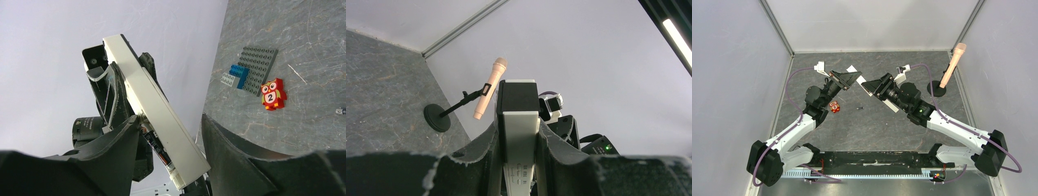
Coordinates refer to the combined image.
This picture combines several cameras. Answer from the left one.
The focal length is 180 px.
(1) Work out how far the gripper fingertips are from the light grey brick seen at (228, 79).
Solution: around 430 mm
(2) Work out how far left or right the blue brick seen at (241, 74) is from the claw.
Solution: right: 206 mm
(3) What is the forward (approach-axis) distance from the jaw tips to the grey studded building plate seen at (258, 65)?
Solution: around 294 mm
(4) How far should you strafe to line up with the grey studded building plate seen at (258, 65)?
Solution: right: 241 mm
